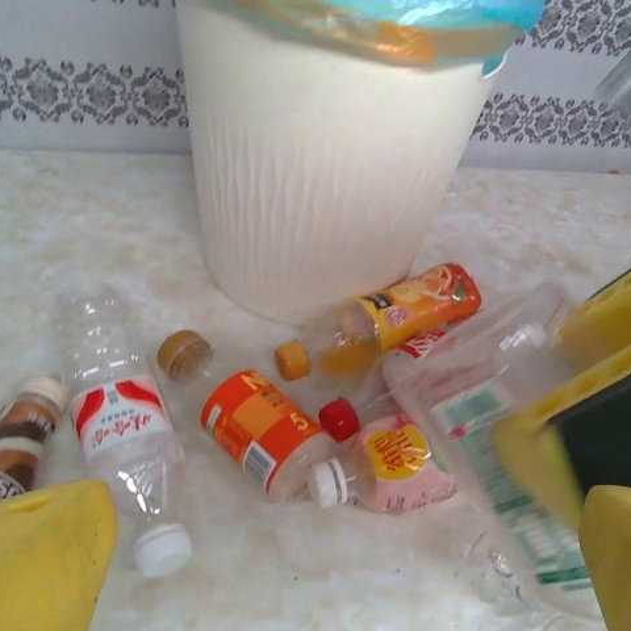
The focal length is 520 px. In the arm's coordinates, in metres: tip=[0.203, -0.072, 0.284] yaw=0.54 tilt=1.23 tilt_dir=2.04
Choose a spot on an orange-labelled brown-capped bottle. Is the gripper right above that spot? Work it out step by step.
Orange-labelled brown-capped bottle: at (254, 427)
Spot straight below the gripper: below the picture
Error right in the picture ≈ -0.022 m
Error up in the picture ≈ 0.152 m
Picture right, in the arm's axes = (cos(yaw), sin(yaw)) = (cos(0.54), sin(0.54)) = (0.858, 0.514)
Picture up, in the arm's axes = (-sin(yaw), cos(yaw)) = (-0.514, 0.858)
Move = error right × picture right + error up × picture up = -0.022 × (0.858, 0.514) + 0.152 × (-0.514, 0.858) = (-0.097, 0.119) m
Goal = tip + move = (0.203, -0.072) + (-0.097, 0.119) = (0.106, 0.047) m
Length of the move = √((-0.097)² + 0.119²) = 0.154 m
Lined up (within 0.02 m)? 0.154 ≥ 0.02, so no
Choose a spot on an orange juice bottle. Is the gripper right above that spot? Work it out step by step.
Orange juice bottle: at (393, 310)
Spot straight below the gripper: below the picture
Error right in the picture ≈ 0.081 m
Error up in the picture ≈ 0.275 m
Picture right, in the arm's axes = (cos(yaw), sin(yaw)) = (cos(0.54), sin(0.54)) = (0.858, 0.514)
Picture up, in the arm's axes = (-sin(yaw), cos(yaw)) = (-0.514, 0.858)
Move = error right × picture right + error up × picture up = 0.081 × (0.858, 0.514) + 0.275 × (-0.514, 0.858) = (-0.072, 0.278) m
Goal = tip + move = (0.203, -0.072) + (-0.072, 0.278) = (0.131, 0.206) m
Length of the move = √((-0.072)² + 0.278²) = 0.287 m
Lined up (within 0.02 m)? 0.287 ≥ 0.02, so no
